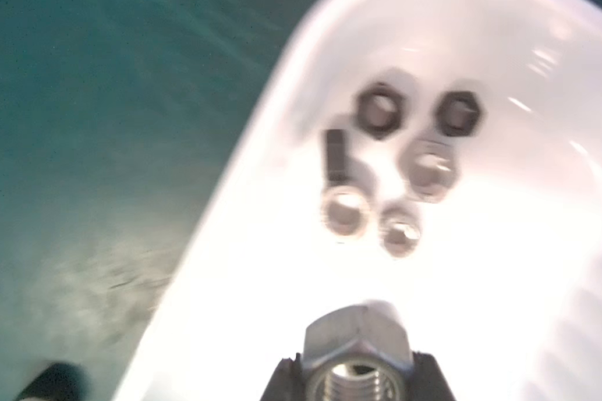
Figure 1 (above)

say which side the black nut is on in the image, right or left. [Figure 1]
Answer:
right
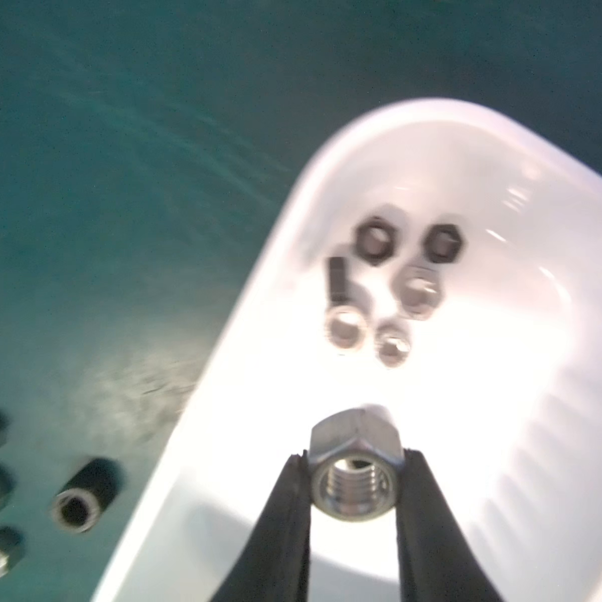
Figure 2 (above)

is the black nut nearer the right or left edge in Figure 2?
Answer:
right
